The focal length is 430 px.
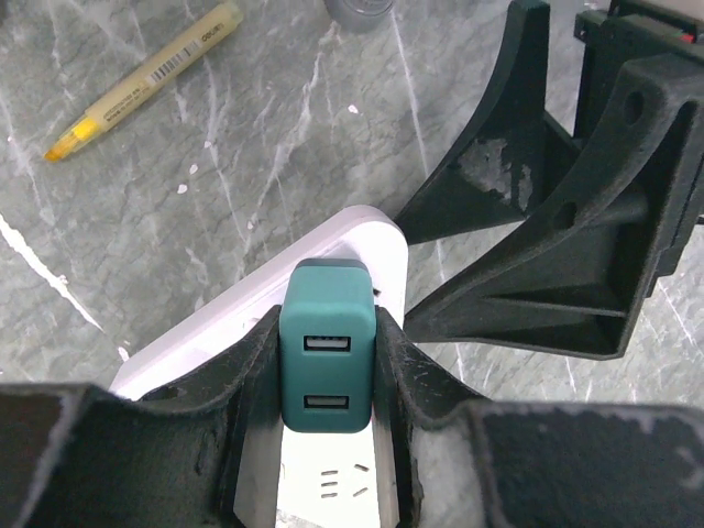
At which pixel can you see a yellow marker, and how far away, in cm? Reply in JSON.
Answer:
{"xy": [149, 75], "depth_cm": 18.3}

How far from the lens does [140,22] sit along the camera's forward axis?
0.618 feet

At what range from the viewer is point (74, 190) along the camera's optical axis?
18.8cm

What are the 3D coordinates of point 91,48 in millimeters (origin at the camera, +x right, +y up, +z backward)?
(-112, 94, -184)

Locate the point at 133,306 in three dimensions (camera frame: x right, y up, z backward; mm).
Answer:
(-102, -18, -200)

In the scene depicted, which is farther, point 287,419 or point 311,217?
point 311,217

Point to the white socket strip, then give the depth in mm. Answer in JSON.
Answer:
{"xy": [363, 237], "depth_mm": 153}

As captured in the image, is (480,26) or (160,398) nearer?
(160,398)

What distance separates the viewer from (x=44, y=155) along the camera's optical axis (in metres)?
0.184

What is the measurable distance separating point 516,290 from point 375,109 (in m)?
0.122

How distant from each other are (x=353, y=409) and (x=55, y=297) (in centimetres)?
15.3

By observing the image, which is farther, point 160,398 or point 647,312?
point 647,312

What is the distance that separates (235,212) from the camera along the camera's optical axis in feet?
0.686

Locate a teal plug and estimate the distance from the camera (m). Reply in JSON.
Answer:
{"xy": [327, 363], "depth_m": 0.114}

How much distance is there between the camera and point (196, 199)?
0.203 m

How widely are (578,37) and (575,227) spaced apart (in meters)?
0.085

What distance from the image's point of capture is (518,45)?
0.556 feet

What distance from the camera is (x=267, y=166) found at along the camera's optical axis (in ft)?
0.692

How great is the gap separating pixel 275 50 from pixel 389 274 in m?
0.128

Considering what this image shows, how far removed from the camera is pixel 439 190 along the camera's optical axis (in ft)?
0.685
